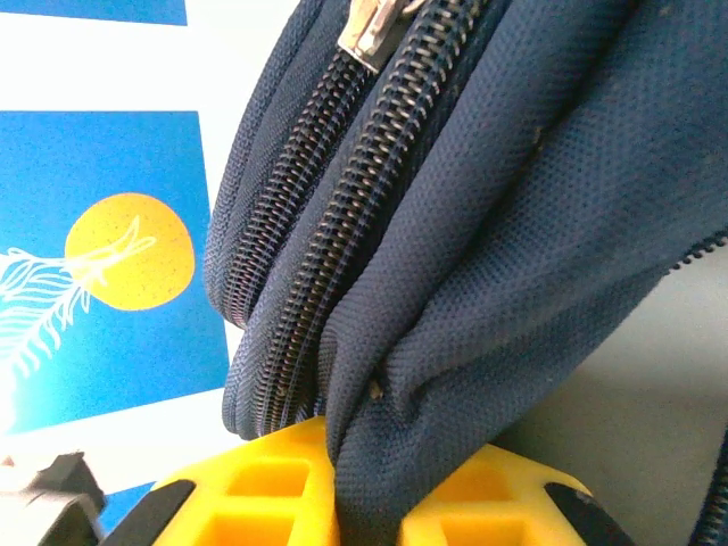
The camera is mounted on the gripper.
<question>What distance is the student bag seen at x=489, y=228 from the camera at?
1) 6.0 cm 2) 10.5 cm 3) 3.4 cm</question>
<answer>1) 6.0 cm</answer>
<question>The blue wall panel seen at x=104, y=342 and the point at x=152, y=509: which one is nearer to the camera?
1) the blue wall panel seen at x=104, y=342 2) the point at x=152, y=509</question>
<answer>2) the point at x=152, y=509</answer>
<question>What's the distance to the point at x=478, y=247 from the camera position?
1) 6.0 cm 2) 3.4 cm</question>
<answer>1) 6.0 cm</answer>
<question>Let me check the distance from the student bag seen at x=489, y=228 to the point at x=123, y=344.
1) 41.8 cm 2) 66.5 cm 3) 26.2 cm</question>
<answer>2) 66.5 cm</answer>
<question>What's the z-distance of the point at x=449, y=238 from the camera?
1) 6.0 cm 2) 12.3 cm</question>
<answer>1) 6.0 cm</answer>
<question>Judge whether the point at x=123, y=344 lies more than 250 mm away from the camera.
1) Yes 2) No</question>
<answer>1) Yes</answer>
